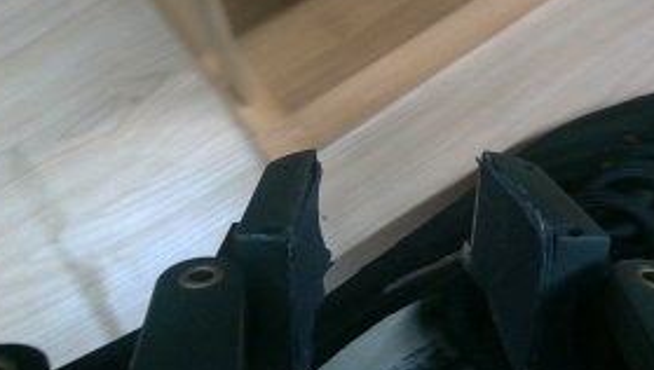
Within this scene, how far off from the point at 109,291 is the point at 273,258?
18.1 centimetres

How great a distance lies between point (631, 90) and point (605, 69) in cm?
1.7

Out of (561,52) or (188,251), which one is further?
(561,52)

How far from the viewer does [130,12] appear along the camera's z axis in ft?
0.938

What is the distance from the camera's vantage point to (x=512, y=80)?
258 millimetres

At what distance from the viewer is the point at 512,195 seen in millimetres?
85

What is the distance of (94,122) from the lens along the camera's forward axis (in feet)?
0.861

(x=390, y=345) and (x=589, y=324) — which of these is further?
(x=390, y=345)

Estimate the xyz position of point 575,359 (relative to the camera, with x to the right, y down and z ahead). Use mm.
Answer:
(38, 27, 77)

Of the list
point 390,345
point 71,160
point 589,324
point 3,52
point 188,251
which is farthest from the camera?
point 3,52

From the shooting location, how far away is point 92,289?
0.231m

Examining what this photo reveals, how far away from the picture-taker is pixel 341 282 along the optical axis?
22.5 cm

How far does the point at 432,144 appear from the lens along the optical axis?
9.74 inches

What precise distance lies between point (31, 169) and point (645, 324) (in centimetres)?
26.9

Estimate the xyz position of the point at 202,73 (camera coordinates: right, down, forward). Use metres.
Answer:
(-0.065, -0.058, 0.269)

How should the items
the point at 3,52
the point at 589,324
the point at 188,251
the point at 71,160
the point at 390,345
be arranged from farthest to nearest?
1. the point at 3,52
2. the point at 71,160
3. the point at 188,251
4. the point at 390,345
5. the point at 589,324

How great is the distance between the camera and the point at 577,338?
0.249 ft

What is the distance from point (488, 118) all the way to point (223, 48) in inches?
5.19

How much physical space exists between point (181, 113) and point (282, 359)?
20.3 centimetres

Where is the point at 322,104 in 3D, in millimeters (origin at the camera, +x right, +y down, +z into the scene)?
(-2, -39, 248)

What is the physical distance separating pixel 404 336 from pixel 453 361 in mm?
22

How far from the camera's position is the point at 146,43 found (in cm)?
27.8

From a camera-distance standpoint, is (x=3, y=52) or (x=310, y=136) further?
(x=3, y=52)
